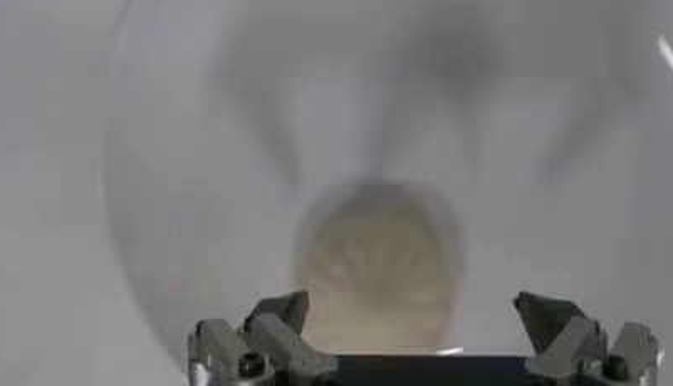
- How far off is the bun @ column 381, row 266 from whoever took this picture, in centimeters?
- 28.6 cm, roughly.
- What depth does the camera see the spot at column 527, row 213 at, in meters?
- The camera is 0.286 m from the spot at column 527, row 213.
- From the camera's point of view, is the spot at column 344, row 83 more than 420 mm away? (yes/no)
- no
